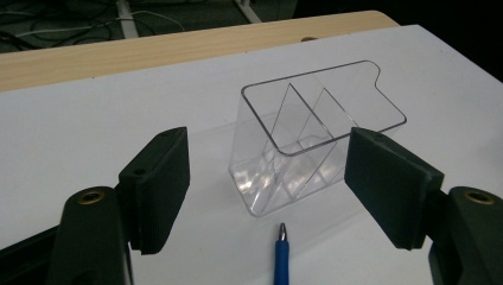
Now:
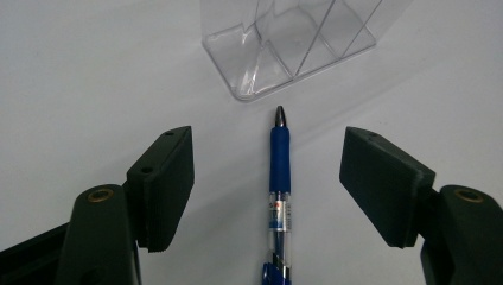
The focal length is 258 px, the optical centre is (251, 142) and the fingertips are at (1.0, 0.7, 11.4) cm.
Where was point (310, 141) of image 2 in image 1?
[304, 251]
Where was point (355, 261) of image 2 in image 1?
out of view
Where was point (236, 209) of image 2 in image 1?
out of view
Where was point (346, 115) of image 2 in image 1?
[332, 231]
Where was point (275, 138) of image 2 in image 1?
[278, 249]
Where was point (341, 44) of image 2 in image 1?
[330, 175]
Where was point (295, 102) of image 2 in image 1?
[294, 218]
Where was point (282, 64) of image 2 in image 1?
[286, 189]
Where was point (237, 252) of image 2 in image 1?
out of view
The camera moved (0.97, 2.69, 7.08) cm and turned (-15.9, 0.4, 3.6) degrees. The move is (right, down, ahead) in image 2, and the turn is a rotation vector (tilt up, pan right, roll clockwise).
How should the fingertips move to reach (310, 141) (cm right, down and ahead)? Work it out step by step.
Match in image 1: (304, 251)
Lens distortion: small
Without the rotation = (304, 251) rotated by (15.9, -0.4, -3.6) degrees = (303, 171)
Parallax in y = 171 - 141 = 30 px
Pixels from centre = 171 - 142 = 29 px
Depth = (focal length * move down - pixels from centre * move ahead) / parallax = (258 * 2.69 - 29 * 7.08) / 30 = (694.02 - 205.32) / 30 = 488.7 / 30 = 16.3 cm
Right of the camera = (x - centre x) * depth / focal length = (310 - 251) * 16.3 / 258 = 3.7 cm
Down from the camera = (y - centre y) * depth / focal length = (141 - 142) * 16.3 / 258 = -0.1 cm
Offset = (right, down, depth) - fingertips = (3.7, -0.1, 16.3) - (1.0, 0.7, 11.4) = (2.7, -0.8, 4.9) cm
Between the fingers? no
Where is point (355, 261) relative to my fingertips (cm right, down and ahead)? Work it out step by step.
Match in image 1: out of view, so can't triangulate
Depth by eye ~ 14.1 cm
Right of the camera = (x - centre x) * depth / focal length = (355 - 251) * 14.1 / 258 = 5.7 cm
Down from the camera = (y - centre y) * depth / focal length = (261 - 142) * 14.1 / 258 = 6.5 cm
Offset = (right, down, depth) - fingertips = (5.7, 6.5, 14.1) - (1.0, 0.7, 11.4) = (4.7, 5.8, 2.7) cm
Between the fingers? no
